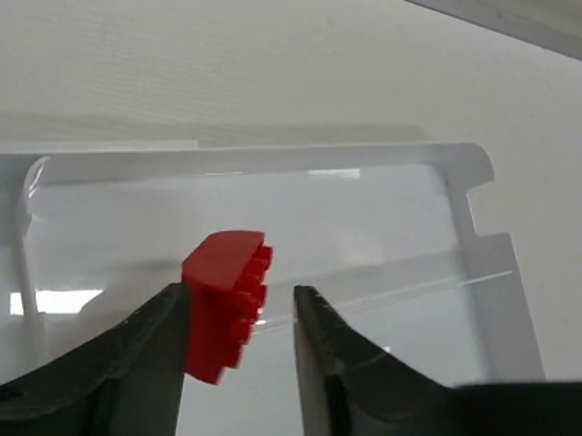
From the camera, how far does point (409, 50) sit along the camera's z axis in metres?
0.37

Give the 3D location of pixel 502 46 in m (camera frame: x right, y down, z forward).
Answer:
(0.166, -0.135, 0.432)

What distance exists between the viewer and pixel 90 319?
21.8 centimetres

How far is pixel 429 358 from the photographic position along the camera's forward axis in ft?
1.03

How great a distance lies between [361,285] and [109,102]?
0.16 metres

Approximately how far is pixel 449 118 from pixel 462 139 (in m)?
0.02

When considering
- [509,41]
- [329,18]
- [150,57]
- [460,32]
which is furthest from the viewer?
[509,41]

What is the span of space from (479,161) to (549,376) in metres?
0.16

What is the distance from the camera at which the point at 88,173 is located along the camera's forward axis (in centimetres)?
21.9

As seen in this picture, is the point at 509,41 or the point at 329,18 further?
the point at 509,41

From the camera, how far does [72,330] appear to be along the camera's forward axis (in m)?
0.21

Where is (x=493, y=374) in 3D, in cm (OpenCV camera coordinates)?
(12.5, 9.7, 33.4)

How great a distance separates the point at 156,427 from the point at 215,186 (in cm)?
16.8

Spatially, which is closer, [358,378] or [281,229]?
[358,378]

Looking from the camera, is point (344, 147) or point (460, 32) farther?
point (460, 32)

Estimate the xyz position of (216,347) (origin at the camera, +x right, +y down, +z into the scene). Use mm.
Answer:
(-22, 39, 160)

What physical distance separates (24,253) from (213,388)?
100mm

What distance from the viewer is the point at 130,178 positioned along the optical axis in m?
0.24

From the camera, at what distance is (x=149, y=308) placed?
0.398 feet

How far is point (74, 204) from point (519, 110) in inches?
13.45

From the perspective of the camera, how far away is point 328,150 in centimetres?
26.8

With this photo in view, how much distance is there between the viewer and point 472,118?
1.278 feet

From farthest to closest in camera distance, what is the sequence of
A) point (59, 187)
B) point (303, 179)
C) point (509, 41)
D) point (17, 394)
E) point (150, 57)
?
point (509, 41) → point (303, 179) → point (150, 57) → point (59, 187) → point (17, 394)
